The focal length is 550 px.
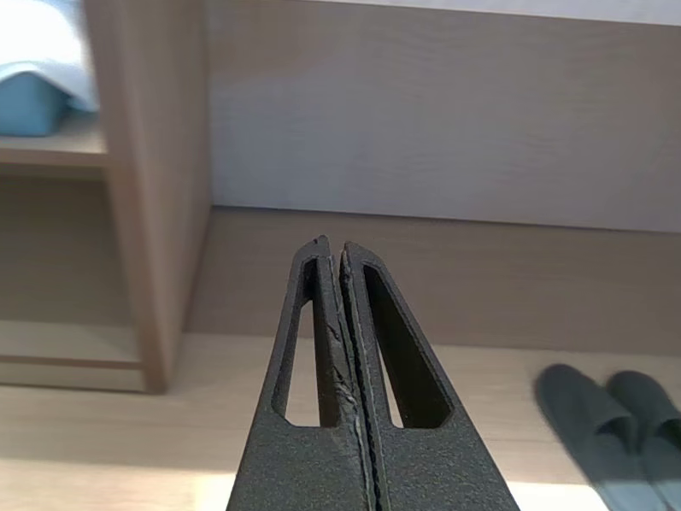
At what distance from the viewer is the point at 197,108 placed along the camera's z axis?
0.97 m

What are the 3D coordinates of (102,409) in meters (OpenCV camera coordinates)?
(-0.367, 0.238, 0.816)

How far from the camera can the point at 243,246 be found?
114.6cm

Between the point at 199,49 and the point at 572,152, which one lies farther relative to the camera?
the point at 572,152

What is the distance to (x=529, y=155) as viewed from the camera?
120.7cm

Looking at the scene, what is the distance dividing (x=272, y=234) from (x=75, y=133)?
602mm

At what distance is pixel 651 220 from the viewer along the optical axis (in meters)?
1.32

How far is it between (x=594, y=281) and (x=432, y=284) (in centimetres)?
34.3

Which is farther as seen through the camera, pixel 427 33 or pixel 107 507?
pixel 427 33

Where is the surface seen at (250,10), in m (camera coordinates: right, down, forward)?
(-0.164, -0.443, 1.004)

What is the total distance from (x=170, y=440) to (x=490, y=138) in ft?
2.80

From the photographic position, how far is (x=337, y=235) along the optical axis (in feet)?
3.81

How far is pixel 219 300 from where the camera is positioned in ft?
3.35

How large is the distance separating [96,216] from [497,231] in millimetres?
861

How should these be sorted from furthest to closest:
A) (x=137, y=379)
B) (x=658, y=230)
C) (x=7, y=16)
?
(x=658, y=230) → (x=137, y=379) → (x=7, y=16)

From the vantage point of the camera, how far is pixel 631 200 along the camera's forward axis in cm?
128.6

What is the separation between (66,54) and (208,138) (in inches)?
20.66

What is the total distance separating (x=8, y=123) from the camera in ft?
1.92

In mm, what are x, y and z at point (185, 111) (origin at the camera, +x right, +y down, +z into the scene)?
(-243, -226, 858)

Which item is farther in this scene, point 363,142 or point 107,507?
point 363,142

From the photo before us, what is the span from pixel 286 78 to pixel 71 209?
1.626 feet

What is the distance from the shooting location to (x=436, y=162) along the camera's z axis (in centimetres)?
120.8

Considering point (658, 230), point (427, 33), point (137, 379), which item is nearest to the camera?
point (137, 379)
